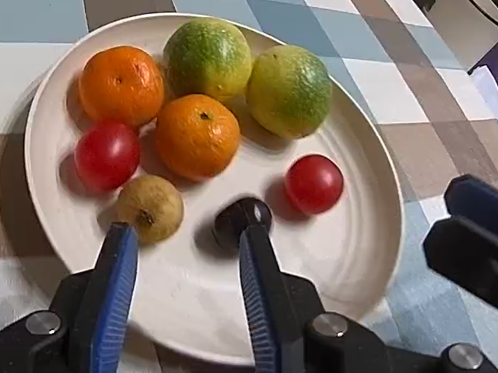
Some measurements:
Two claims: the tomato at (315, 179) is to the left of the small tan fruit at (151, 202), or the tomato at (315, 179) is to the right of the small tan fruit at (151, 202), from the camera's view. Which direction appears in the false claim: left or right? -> Left
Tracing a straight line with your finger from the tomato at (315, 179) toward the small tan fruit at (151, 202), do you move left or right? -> Left
